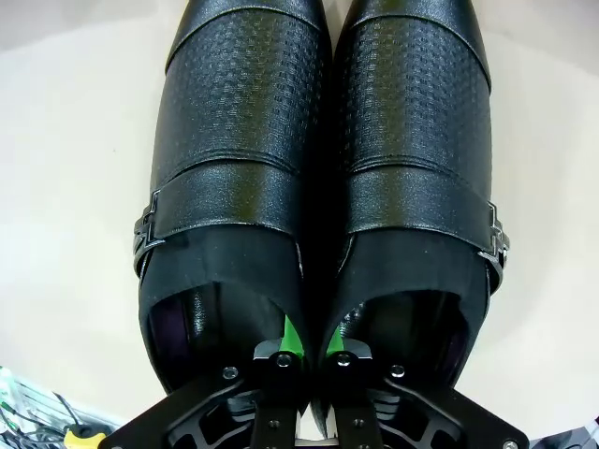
Which lies at a shorter distance from the camera: the spot at (154, 116) or the spot at (365, 16)?
A: the spot at (154, 116) B: the spot at (365, 16)
B
Which lies at a shorter distance from the camera: the spot at (216, 198) or the spot at (313, 62)?
A: the spot at (313, 62) B: the spot at (216, 198)
B
Which lies at a shorter distance from the camera: the spot at (296, 154) or the spot at (394, 422)?
A: the spot at (296, 154) B: the spot at (394, 422)
B
Give the depth of the spot at (510, 198) relative to the camera.
A: 7.3 inches B: 15.9 inches C: 1.6 inches D: 3.4 inches
A
Find the distance between the spot at (365, 16) and the spot at (510, 198).
A: 5.6 inches B: 3.6 inches
A
